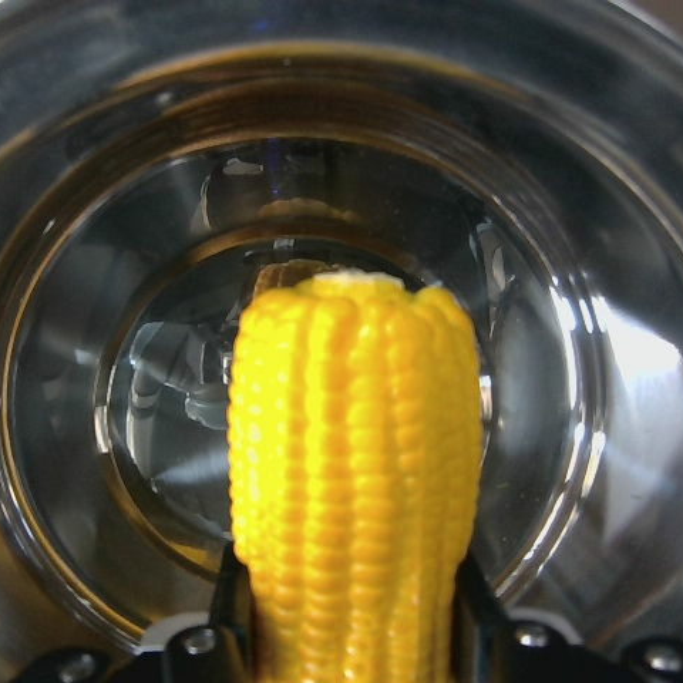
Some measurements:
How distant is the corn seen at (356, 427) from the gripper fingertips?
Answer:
5 cm
